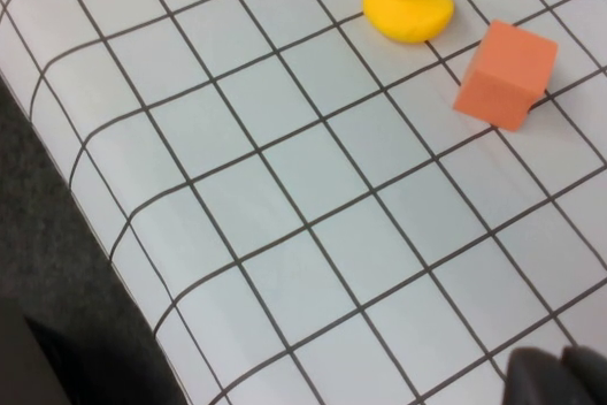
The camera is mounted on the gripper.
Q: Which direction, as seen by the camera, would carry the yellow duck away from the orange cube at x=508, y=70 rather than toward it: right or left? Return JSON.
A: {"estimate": "left"}
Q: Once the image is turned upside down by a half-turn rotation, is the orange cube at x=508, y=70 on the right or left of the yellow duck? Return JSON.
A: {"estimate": "left"}
